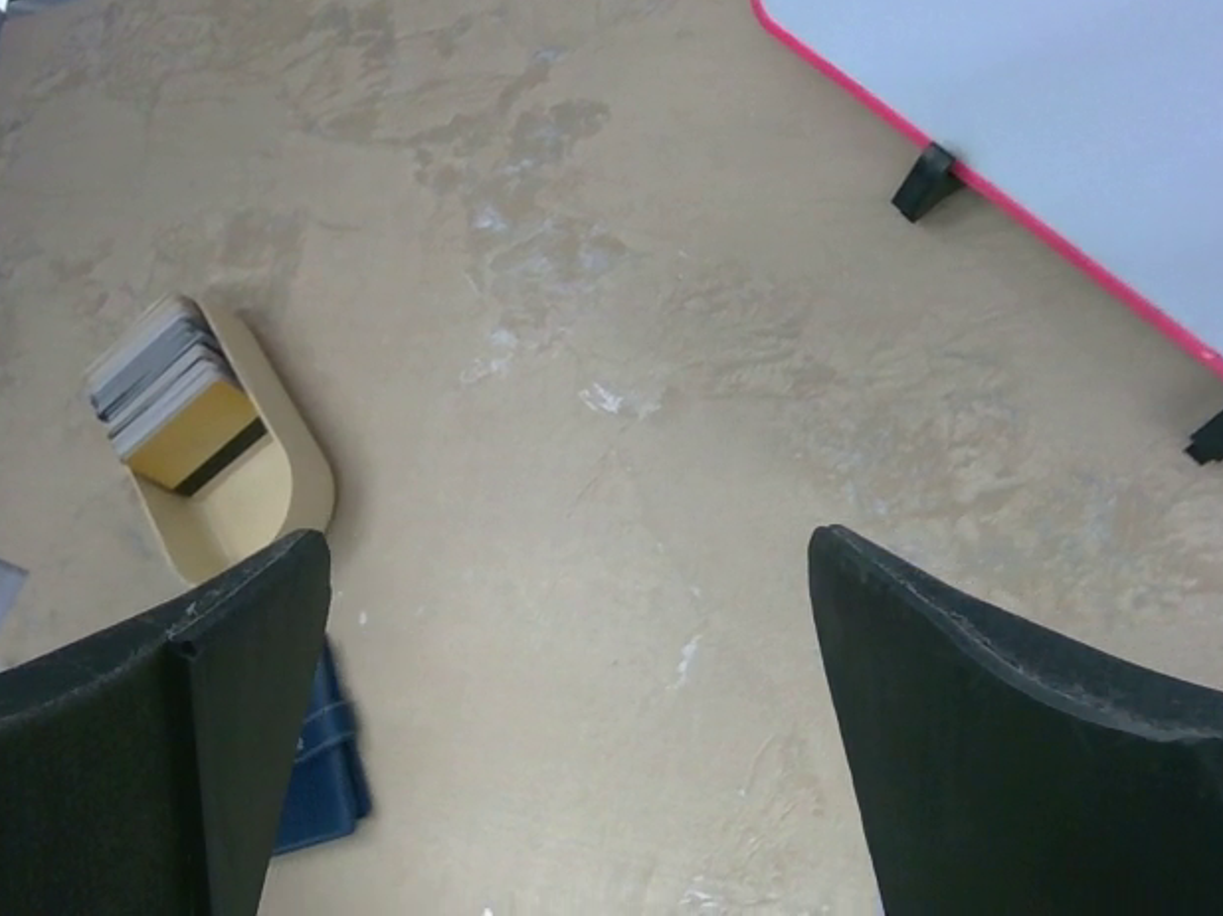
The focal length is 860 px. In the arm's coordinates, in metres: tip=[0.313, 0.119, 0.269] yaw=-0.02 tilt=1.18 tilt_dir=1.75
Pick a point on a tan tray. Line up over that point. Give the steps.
Tan tray: pixel (289, 499)
Where the gripper would land: (823, 617)
Offset right in the image ≈ -0.270 m
Offset up in the image ≈ 0.067 m
Image right, in the arm's axes = (cos(yaw), sin(yaw)) = (cos(-0.02), sin(-0.02)) = (1.000, -0.020)
Image up, in the arm's axes = (-sin(yaw), cos(yaw)) = (0.020, 1.000)
Move = offset right × image right + offset up × image up = -0.270 × (1.000, -0.020) + 0.067 × (0.020, 1.000) = (-0.269, 0.072) m
Target = tip + move = (0.313, 0.119) + (-0.269, 0.072) = (0.044, 0.191) m
Distance to move = √((-0.269)² + 0.072²) = 0.278 m
Lined up already (within 0.02 m)? 0.278 ≥ 0.02, so no
